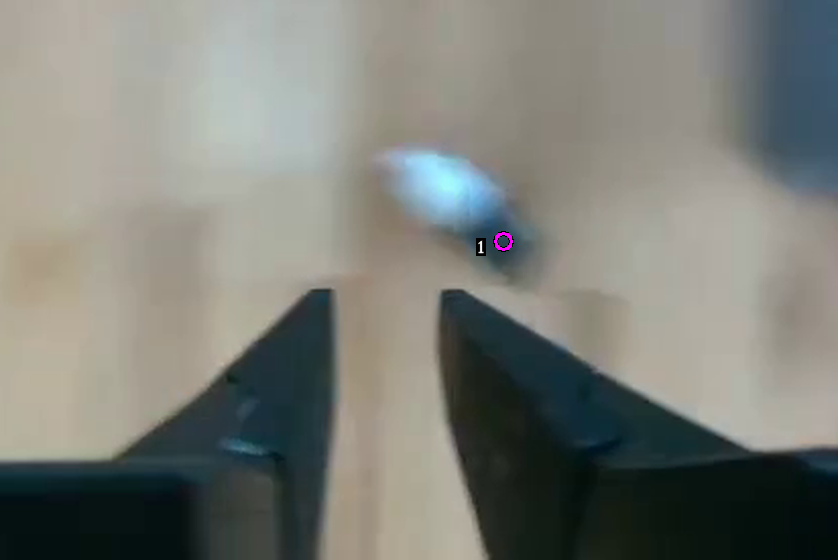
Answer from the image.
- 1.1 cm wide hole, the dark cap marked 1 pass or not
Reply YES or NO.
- NO
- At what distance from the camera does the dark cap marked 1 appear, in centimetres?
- 20.6 cm
